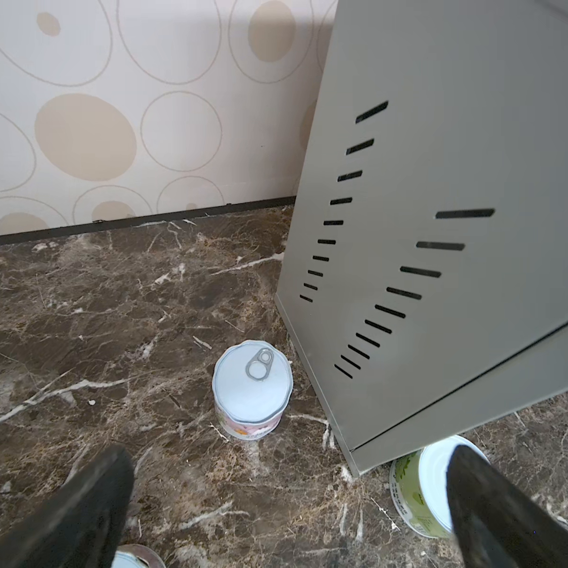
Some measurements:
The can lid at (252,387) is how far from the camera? Approximately 29.1 cm.
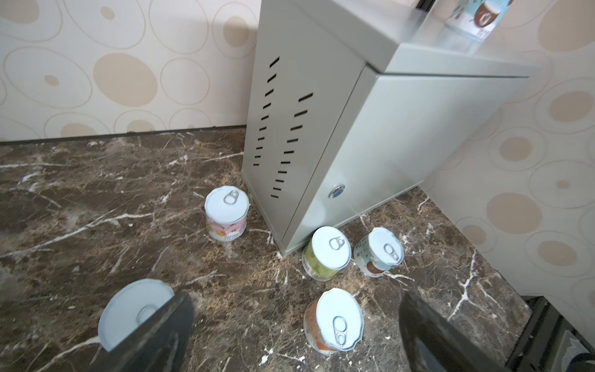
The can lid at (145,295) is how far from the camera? Approximately 25.7 cm.
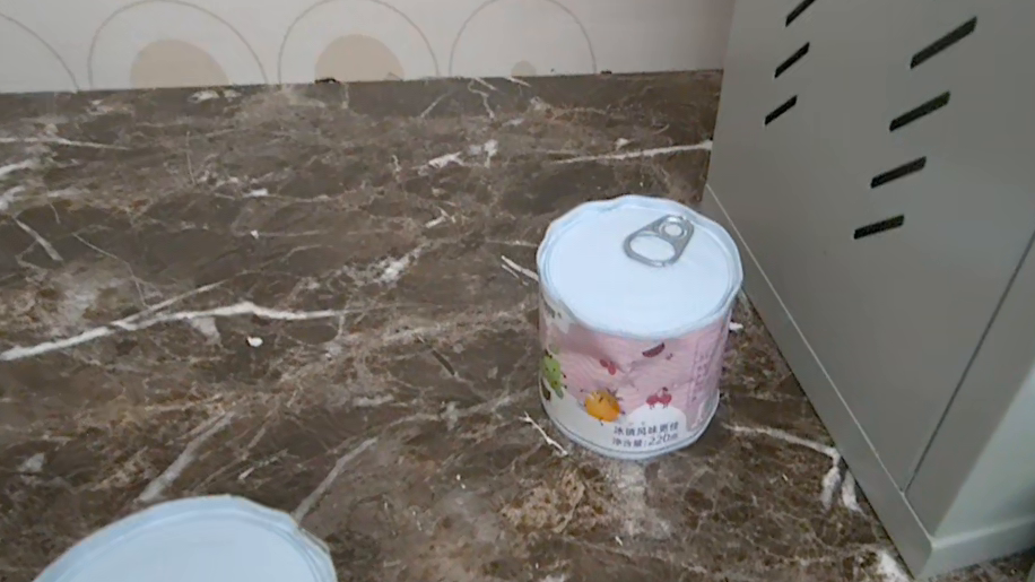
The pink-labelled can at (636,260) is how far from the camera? Approximately 27.6 cm.
